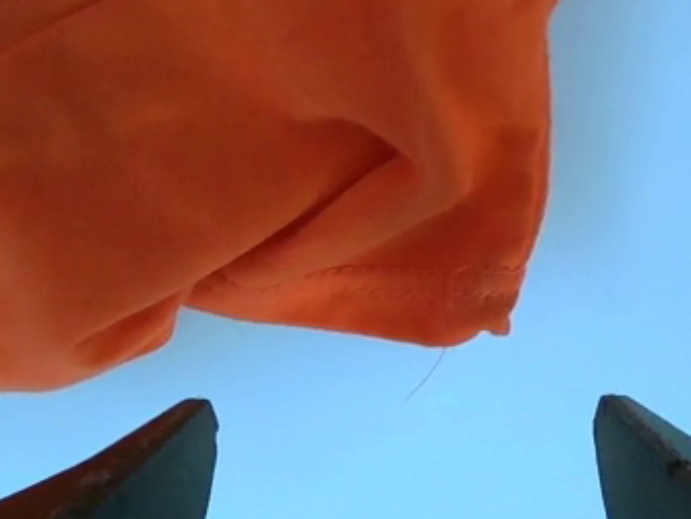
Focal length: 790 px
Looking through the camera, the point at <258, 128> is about 157 millimetres away.
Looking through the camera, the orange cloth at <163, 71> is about 155 millimetres away.
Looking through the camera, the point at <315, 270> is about 176 millimetres away.
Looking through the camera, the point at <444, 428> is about 226 millimetres away.
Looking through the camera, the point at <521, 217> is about 166 millimetres away.
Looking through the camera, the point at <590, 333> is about 205 millimetres away.
